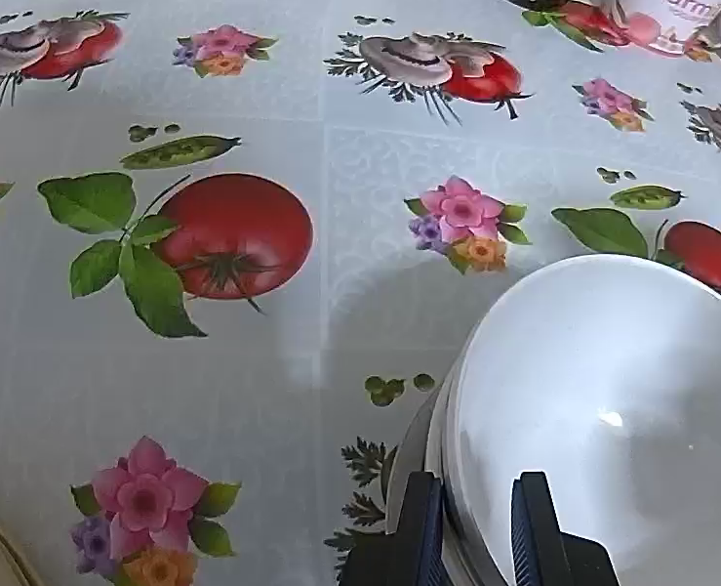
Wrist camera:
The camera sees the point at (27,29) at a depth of 31.8 centimeters.
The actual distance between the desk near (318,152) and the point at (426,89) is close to 8.6 centimeters.
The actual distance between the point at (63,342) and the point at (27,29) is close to 24.0 centimeters.
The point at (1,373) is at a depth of 19.9 centimeters.
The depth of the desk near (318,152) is 28.2 centimeters.
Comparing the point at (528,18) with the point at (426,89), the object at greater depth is the point at (528,18).
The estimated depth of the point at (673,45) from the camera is 41.2 centimeters.
